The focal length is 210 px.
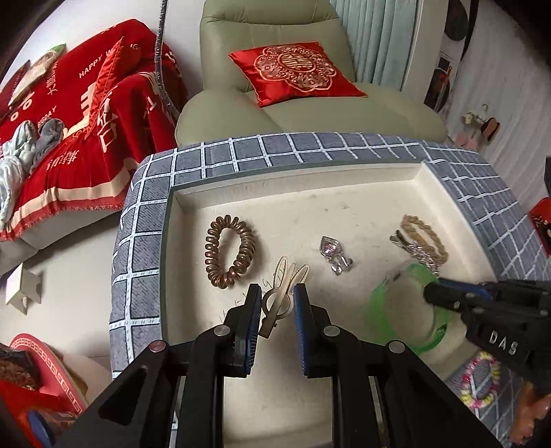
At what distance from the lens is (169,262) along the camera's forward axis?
0.461 ft

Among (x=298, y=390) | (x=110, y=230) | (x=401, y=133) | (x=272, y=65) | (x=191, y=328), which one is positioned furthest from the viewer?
(x=110, y=230)

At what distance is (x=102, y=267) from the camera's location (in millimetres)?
729

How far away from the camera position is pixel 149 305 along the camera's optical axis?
143mm

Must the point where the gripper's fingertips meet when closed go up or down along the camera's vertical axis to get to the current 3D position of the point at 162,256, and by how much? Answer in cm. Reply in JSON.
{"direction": "up", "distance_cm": 2.0}

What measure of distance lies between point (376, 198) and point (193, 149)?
0.783 feet

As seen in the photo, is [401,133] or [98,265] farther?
[98,265]

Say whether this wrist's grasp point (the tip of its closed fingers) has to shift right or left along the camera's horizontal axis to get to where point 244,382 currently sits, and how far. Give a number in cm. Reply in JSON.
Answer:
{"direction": "left", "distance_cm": 2.2}

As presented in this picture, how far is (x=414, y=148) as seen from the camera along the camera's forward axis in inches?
11.34

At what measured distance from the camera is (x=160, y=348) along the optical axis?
2.51 inches

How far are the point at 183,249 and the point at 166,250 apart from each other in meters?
0.026

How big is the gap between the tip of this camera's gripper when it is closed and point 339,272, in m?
0.056

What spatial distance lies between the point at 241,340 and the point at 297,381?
76mm

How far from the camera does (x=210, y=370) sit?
0.056 m

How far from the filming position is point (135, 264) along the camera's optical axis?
0.524 ft

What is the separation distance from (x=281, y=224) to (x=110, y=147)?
618mm

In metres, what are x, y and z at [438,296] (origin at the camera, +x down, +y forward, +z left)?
(0.047, 0.127, -0.126)

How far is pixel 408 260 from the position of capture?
0.555ft

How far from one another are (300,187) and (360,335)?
146mm

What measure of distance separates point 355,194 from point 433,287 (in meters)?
0.124

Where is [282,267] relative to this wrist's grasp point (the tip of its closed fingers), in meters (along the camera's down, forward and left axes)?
(-0.010, 0.033, -0.003)

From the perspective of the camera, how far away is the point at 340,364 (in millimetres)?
61

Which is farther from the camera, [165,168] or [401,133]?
[401,133]

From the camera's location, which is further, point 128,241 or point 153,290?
point 128,241

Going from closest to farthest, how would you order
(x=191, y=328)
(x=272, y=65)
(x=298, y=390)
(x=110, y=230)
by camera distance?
(x=298, y=390) → (x=191, y=328) → (x=272, y=65) → (x=110, y=230)

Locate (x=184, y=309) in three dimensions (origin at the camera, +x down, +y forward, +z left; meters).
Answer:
(0.054, 0.139, 0.069)

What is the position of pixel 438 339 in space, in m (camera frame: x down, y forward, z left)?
(0.084, 0.120, -0.130)
